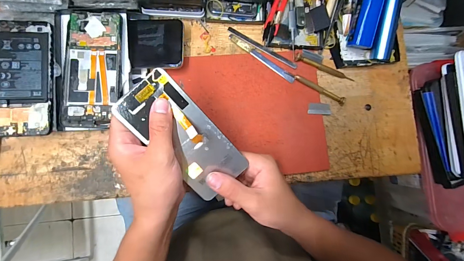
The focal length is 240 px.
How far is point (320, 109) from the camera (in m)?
0.407
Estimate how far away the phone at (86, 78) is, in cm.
35.0
